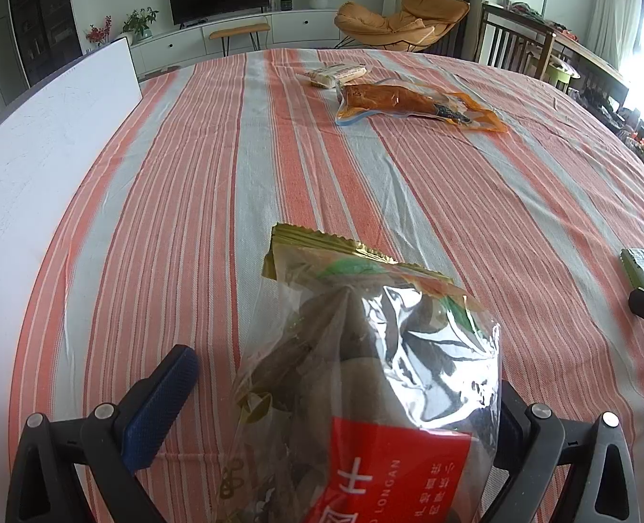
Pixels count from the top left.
Measured in 3D, the distance from the spot at pixel <166, 218> to the spot at pixel <207, 192> is 1.2 in.
The spot at pixel <261, 349> appears at a camera distance of 4.4 in.
The difference in camera distance, the spot at pixel <136, 50> minus the spot at pixel <216, 64>, is 50.8 in.
Depth-wise, the spot at pixel <183, 212> exceeds the spot at pixel <392, 338> by 3.7 in.
